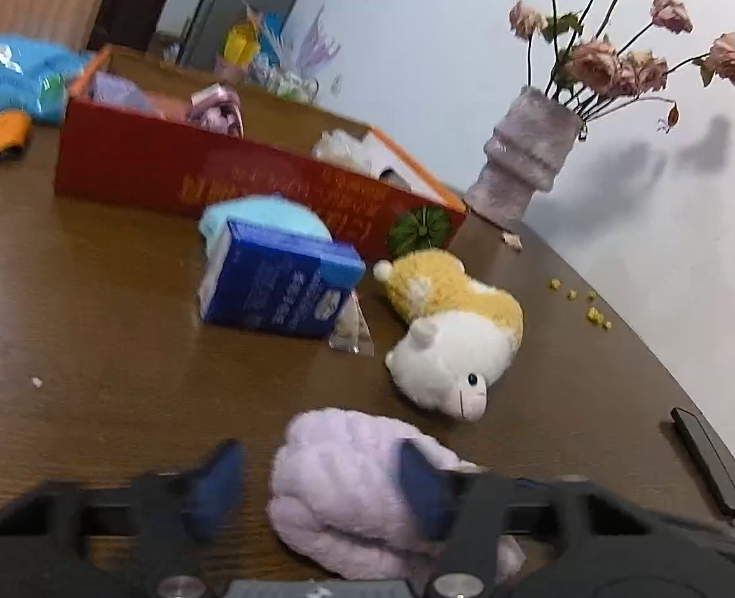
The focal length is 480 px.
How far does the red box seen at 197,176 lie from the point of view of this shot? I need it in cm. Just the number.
29.4
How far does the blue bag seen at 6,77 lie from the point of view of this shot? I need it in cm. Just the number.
29.6
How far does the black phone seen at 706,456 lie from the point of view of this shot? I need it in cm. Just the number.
42.9
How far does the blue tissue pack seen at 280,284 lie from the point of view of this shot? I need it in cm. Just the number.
23.4
